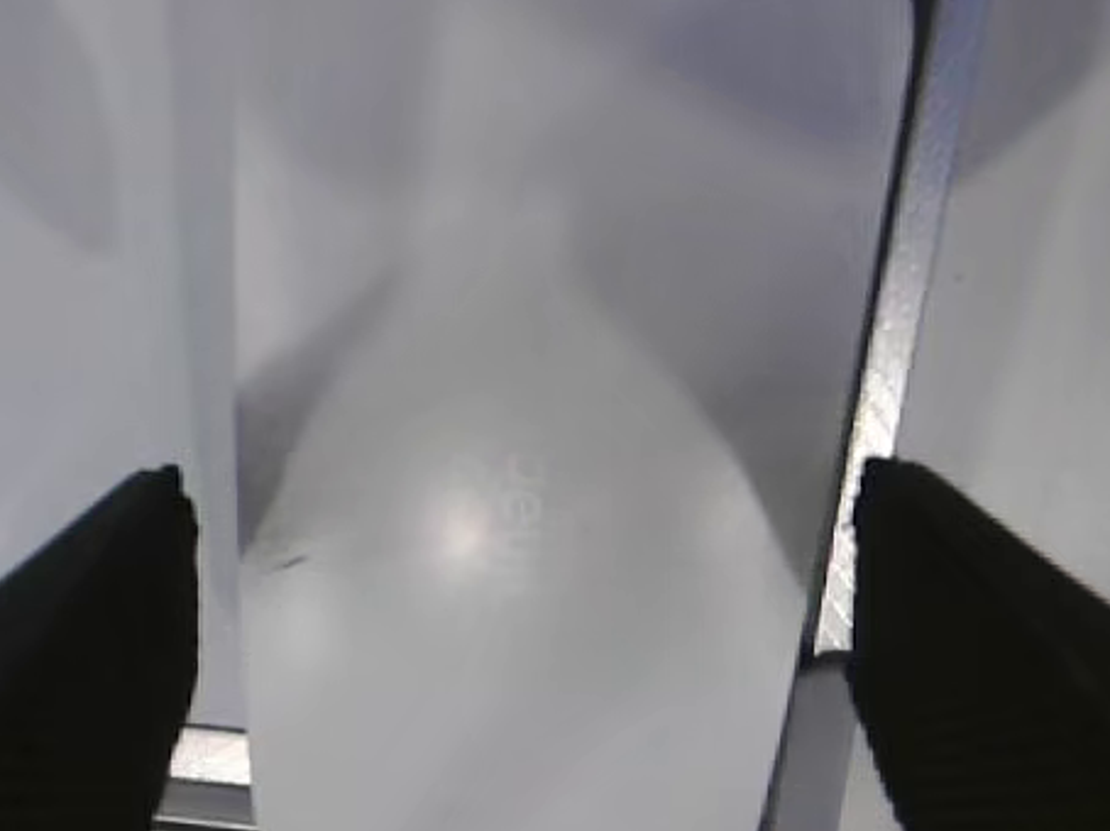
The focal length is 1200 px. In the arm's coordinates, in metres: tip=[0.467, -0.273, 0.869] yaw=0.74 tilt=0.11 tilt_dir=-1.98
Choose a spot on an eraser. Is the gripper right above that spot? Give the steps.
Eraser: pixel (561, 358)
Going straight down, the gripper lands at: (522, 497)
Gap right in the image ≈ 0.004 m
Gap up in the image ≈ 0.016 m
Image right, in the arm's axes = (cos(yaw), sin(yaw)) = (cos(0.74), sin(0.74)) = (0.738, 0.674)
Image up, in the arm's axes = (-sin(yaw), cos(yaw)) = (-0.674, 0.738)
Move = gap right × image right + gap up × image up = 0.004 × (0.738, 0.674) + 0.016 × (-0.674, 0.738) = (-0.008, 0.015) m
Target = tip + move = (0.467, -0.273) + (-0.008, 0.015) = (0.459, -0.258) m
Length of the move = √((-0.008)² + 0.015²) = 0.017 m
Lined up (within 0.02 m)? 0.017 < 0.02, so yes
